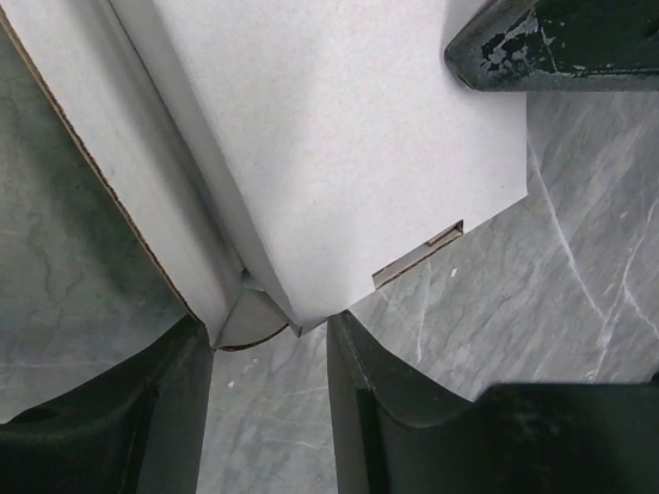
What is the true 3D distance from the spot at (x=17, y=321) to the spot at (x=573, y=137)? 198mm
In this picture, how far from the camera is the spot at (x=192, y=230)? 119mm
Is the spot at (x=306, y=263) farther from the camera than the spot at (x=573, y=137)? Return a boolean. False
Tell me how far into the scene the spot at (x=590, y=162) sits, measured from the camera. 220mm
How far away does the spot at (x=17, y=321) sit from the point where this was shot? 121mm
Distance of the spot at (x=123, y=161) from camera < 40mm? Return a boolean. False
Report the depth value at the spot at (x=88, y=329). 133mm
